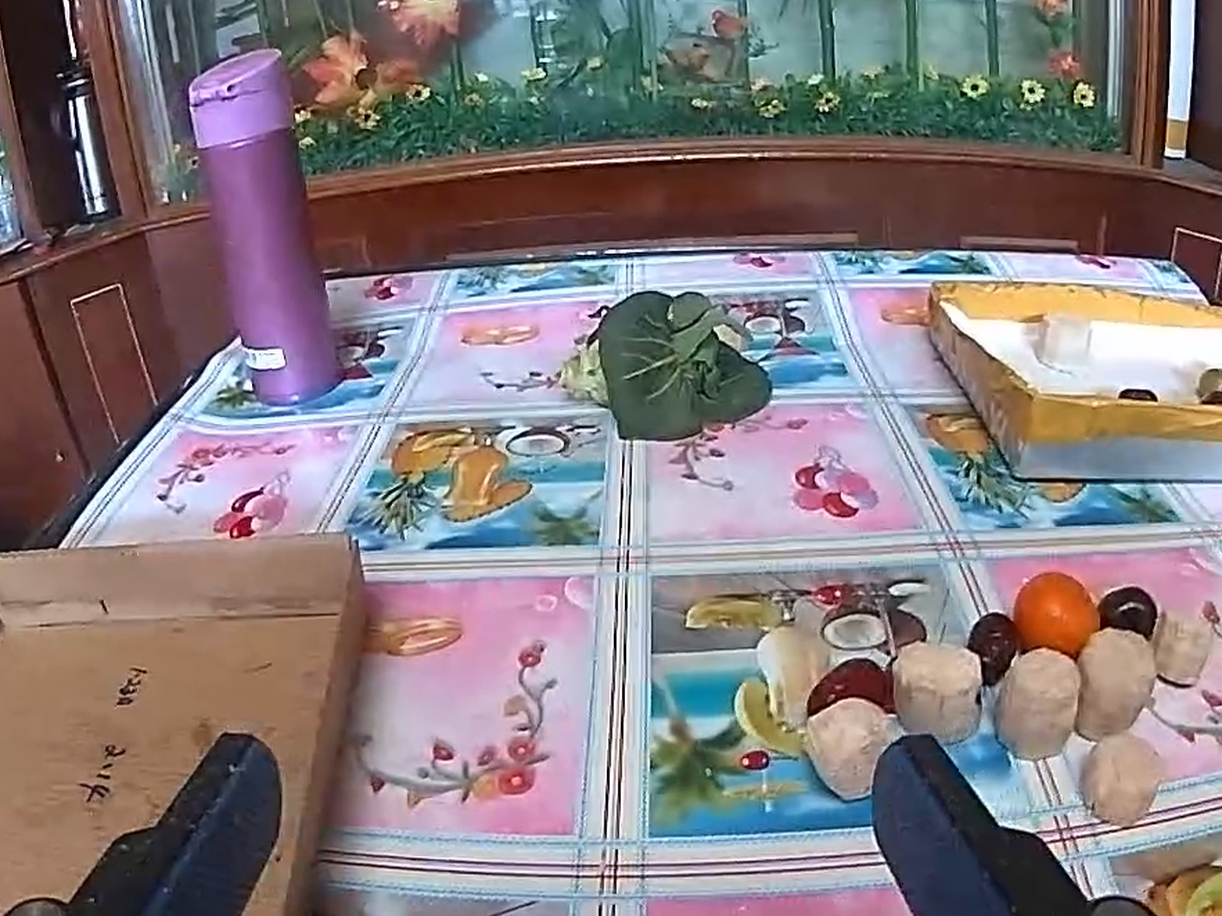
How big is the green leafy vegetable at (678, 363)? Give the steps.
Physical span ≈ 8.0 cm
Edges: (654, 291), (701, 433)
Span in pixels = √((701 - 654)² + (433 - 291)²) = 150 px
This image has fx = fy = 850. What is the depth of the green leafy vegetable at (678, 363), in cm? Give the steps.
Distance from the camera = focal length × physical span / span in pixels = 850 × 8.0 / 150 = 45.3 cm
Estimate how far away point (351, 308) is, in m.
0.637
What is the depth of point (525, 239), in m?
1.321
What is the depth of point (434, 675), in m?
0.313
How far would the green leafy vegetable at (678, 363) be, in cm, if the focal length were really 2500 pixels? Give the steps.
Distance from the camera = focal length × physical span / span in pixels = 2500 × 8.0 / 150 = 133.3 cm
